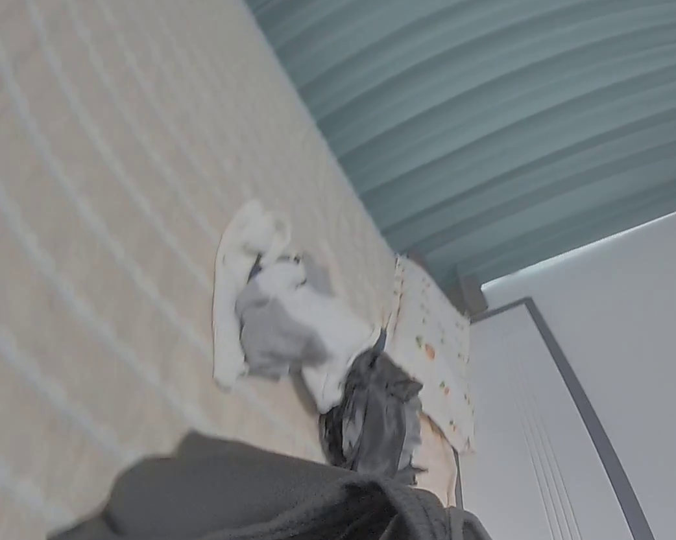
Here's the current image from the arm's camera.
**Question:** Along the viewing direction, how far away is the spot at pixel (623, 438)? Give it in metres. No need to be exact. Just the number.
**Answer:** 0.57

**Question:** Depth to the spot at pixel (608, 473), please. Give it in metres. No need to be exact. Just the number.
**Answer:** 0.52

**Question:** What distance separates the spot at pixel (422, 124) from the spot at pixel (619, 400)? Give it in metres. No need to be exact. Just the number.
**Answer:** 1.35

